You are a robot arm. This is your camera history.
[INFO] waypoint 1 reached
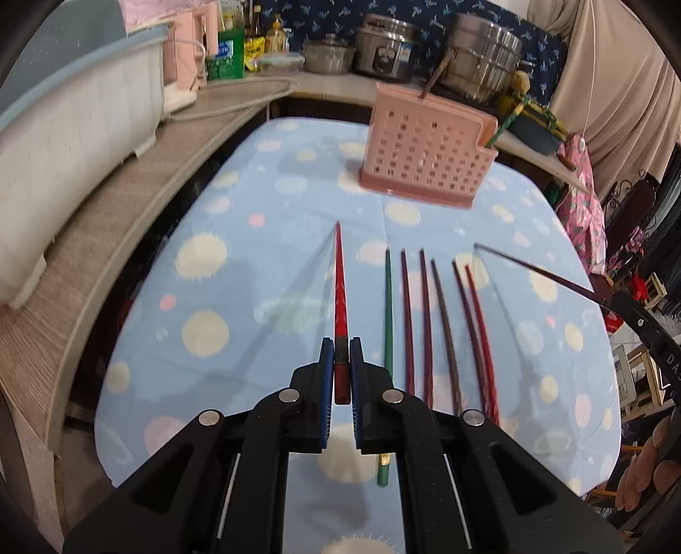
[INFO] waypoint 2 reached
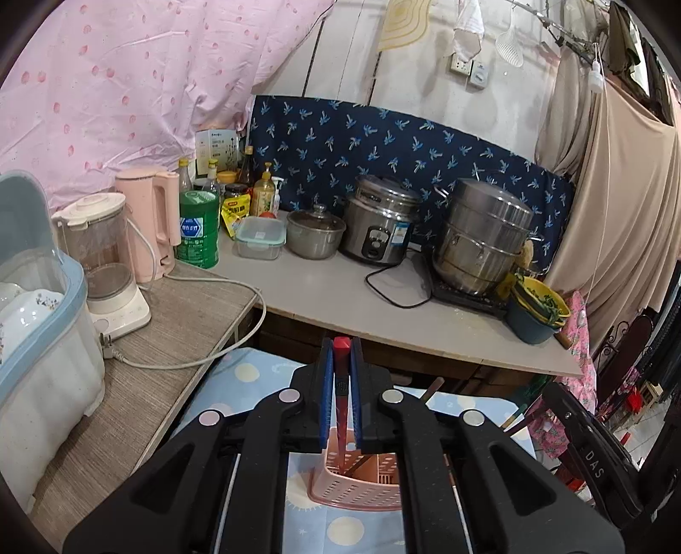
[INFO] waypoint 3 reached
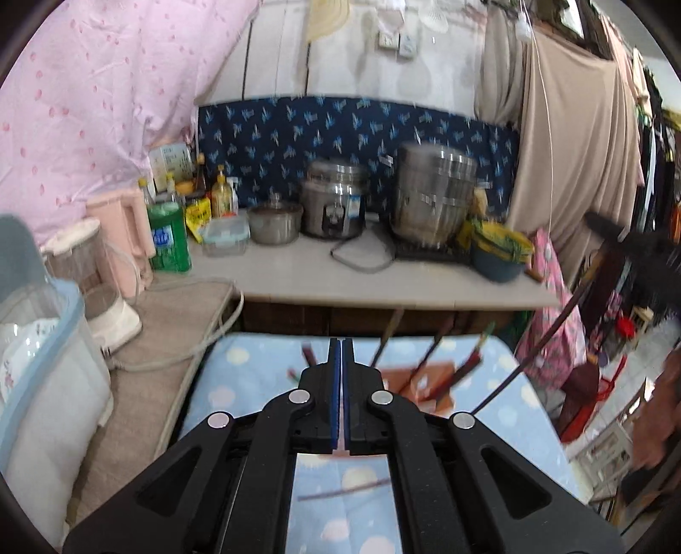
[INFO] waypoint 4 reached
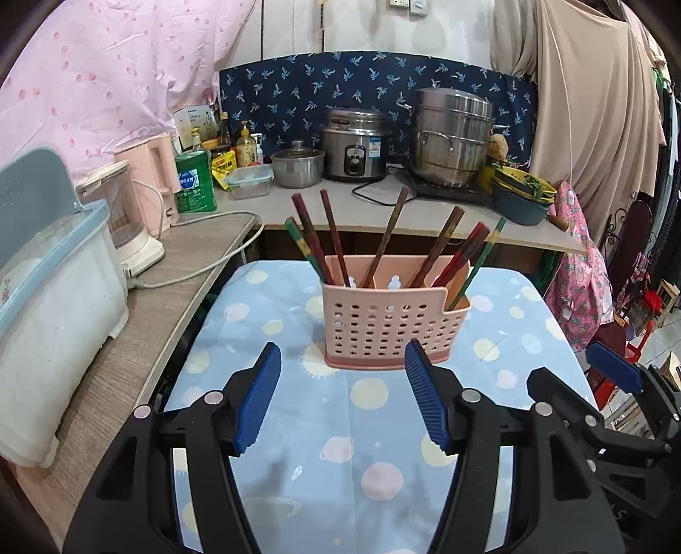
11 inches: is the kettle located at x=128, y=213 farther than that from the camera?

yep

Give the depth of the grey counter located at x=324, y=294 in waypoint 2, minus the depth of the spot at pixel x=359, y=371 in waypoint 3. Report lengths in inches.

22.4 inches

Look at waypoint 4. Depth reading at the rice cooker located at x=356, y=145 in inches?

approx. 31.1 inches

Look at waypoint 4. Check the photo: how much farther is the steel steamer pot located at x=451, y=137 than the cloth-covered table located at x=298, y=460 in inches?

approx. 16.1 inches

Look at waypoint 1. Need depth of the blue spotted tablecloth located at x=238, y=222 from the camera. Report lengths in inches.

approx. 11.7 inches

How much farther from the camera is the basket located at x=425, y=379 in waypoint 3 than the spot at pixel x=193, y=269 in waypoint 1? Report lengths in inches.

3.5 inches

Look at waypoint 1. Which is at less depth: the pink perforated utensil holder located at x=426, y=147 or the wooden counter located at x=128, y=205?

the wooden counter

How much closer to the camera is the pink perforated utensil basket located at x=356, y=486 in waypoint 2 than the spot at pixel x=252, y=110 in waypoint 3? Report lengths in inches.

26.2 inches

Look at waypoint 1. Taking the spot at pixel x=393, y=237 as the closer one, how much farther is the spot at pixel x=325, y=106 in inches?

approx. 11.0 inches

